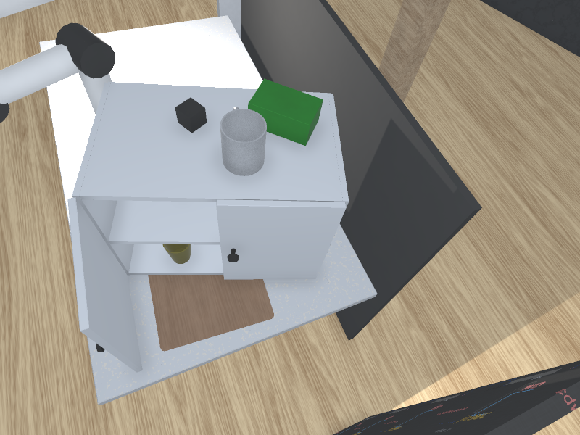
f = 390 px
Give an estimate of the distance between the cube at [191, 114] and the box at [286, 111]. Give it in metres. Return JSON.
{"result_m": 0.197}
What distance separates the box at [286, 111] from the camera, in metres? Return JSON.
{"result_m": 0.803}
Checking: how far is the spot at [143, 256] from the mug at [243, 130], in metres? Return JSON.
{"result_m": 0.502}
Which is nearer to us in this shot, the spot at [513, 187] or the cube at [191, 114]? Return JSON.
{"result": "cube at [191, 114]"}
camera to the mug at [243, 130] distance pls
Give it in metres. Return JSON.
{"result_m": 0.793}
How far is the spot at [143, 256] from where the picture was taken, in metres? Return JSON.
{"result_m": 1.067}
